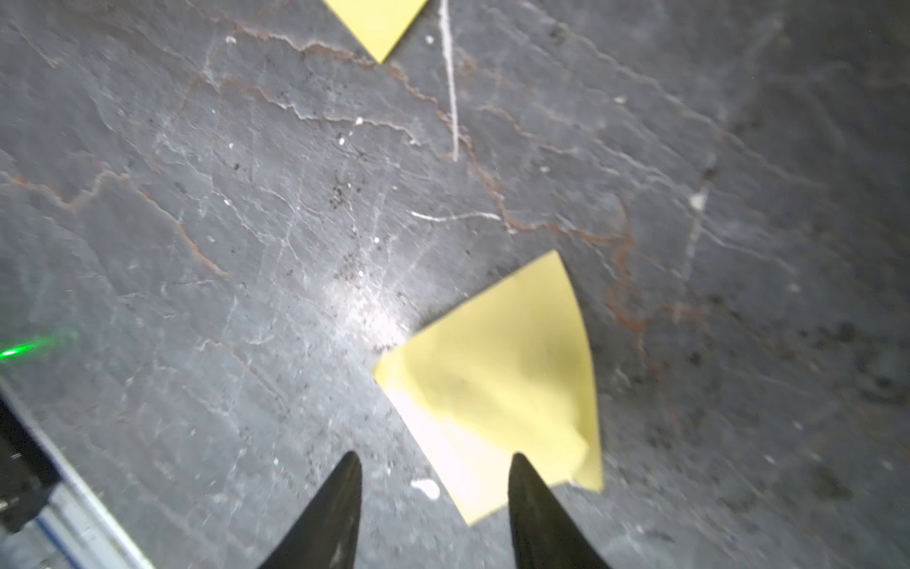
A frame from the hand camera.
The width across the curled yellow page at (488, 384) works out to 7.4cm.
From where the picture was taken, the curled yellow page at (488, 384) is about 11.9cm away.
